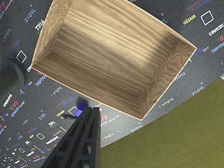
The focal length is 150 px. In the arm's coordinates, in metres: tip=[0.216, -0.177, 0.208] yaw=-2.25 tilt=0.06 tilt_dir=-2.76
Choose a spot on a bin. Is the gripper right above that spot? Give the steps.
Bin: at (108, 48)
Where the gripper would land: (113, 40)
Error right in the image ≈ -0.010 m
Error up in the image ≈ -0.016 m
Image right, in the arm's axes = (cos(yaw), sin(yaw)) = (cos(-2.25), sin(-2.25)) = (-0.628, -0.778)
Image up, in the arm's axes = (-sin(yaw), cos(yaw)) = (0.778, -0.628)
Move = error right × image right + error up × image up = -0.010 × (-0.628, -0.778) + (-0.016) × (0.778, -0.628) = (-0.006, 0.018) m
New position = tip + move = (0.216, -0.177) + (-0.006, 0.018) = (0.210, -0.159) m
Length of the move = √((-0.006)² + 0.018²) = 0.019 m
Lined up (within 0.02 m)? 0.019 < 0.02, so yes
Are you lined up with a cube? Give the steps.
Cube: at (80, 109)
Where the gripper would land: (113, 40)
Error right in the image ≈ -0.088 m
Error up in the image ≈ -0.158 m
Image right, in the arm's axes = (cos(yaw), sin(yaw)) = (cos(-2.25), sin(-2.25)) = (-0.628, -0.778)
Image up, in the arm's axes = (-sin(yaw), cos(yaw)) = (0.778, -0.628)
Move = error right × image right + error up × image up = -0.088 × (-0.628, -0.778) + (-0.158) × (0.778, -0.628) = (-0.068, 0.168) m
New position = tip + move = (0.216, -0.177) + (-0.068, 0.168) = (0.148, -0.009) m
Length of the move = √((-0.068)² + 0.168²) = 0.181 m
Lined up (within 0.02 m)? 0.181 ≥ 0.02, so no
